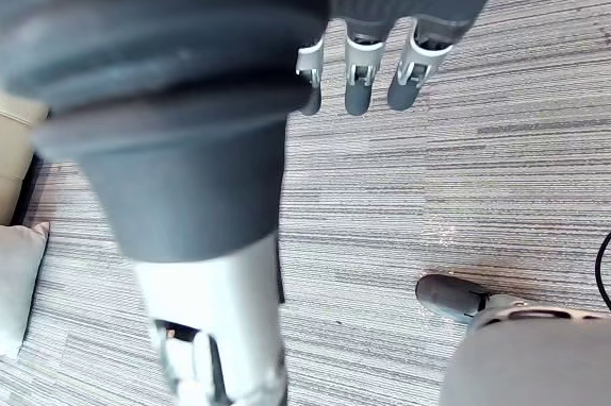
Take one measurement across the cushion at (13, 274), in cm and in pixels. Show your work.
Actual span ~ 41.2 cm
Edge pixels: (13, 226), (13, 356)
Apparent span = 356 - 226 = 130 px
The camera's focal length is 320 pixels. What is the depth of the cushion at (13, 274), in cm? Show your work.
Depth = focal length * actual span / apparent span = 320 * 41.2 / 130 = 101.4 cm
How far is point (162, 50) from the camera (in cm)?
4.7
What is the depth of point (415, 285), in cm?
57.1
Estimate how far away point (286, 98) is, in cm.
6.0
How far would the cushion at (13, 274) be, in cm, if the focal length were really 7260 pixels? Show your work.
Depth = focal length * actual span / apparent span = 7260 * 41.2 / 130 = 2300.9 cm
